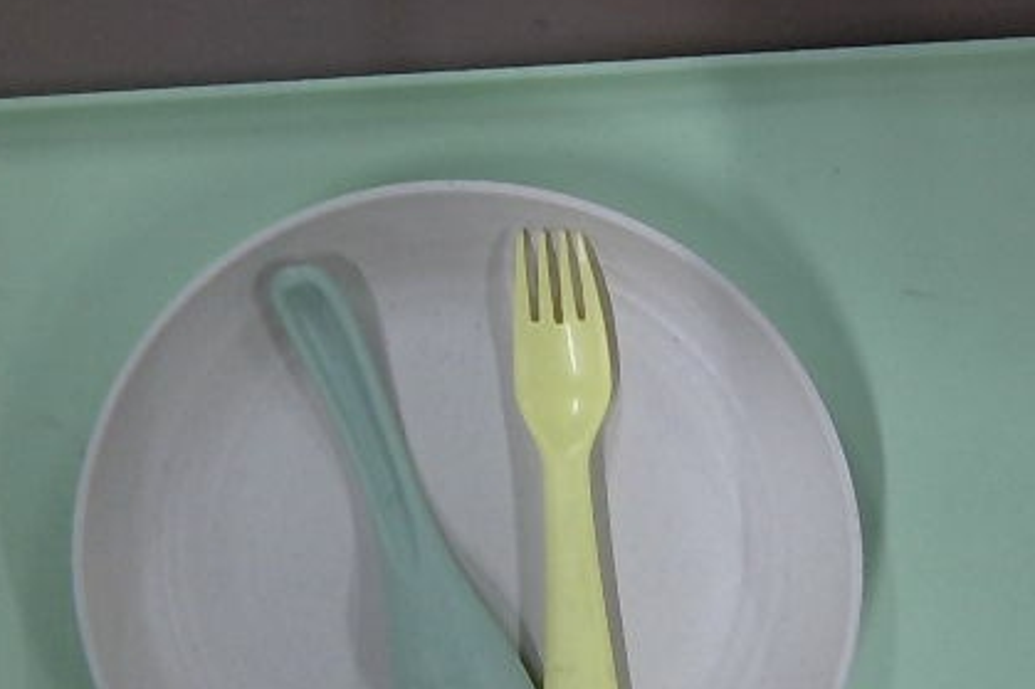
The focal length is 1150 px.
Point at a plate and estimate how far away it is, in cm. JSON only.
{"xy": [233, 611], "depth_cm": 31.7}
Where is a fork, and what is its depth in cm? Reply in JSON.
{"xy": [557, 297], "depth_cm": 29.8}
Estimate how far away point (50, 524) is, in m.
0.315
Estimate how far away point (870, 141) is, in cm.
30.5
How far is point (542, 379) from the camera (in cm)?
30.1
